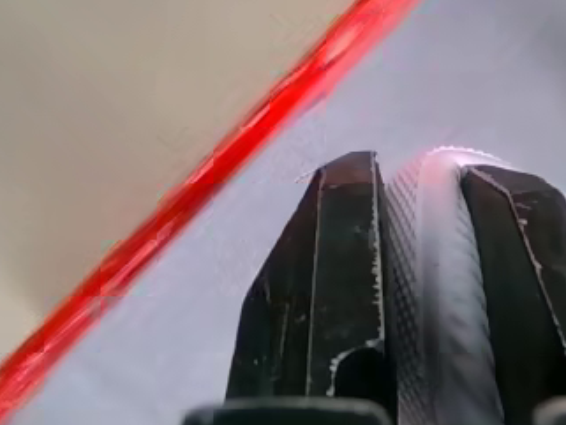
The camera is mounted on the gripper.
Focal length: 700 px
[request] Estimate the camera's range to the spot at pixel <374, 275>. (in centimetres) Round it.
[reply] 7 cm
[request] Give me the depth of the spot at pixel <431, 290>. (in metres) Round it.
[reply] 0.07 m
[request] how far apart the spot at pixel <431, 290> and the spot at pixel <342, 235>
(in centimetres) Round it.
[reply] 1 cm
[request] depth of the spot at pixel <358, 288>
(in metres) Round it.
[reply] 0.07 m
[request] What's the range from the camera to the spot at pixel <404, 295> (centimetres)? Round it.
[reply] 8 cm
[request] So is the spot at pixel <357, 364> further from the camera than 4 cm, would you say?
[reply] yes
